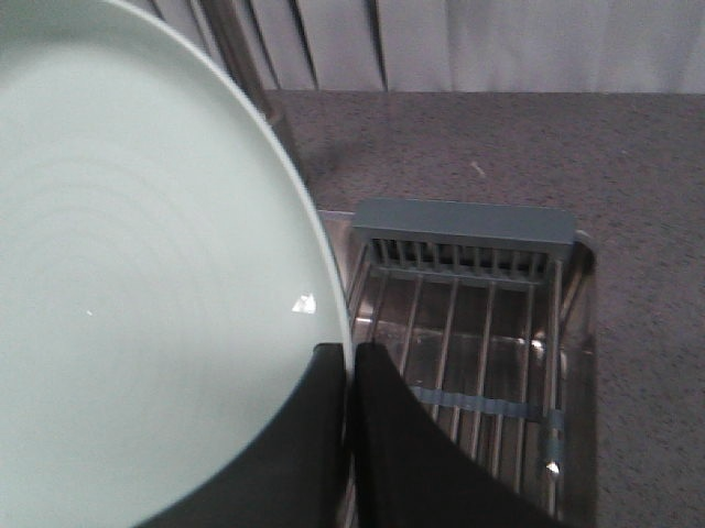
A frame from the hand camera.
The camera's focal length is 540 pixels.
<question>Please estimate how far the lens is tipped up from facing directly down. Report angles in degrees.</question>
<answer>36°.</answer>
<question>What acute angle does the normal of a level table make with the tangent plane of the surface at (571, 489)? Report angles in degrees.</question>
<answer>42°.</answer>
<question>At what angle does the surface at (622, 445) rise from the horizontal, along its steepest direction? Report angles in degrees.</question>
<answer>0°.</answer>
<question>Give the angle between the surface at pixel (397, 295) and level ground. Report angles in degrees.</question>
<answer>4°.</answer>
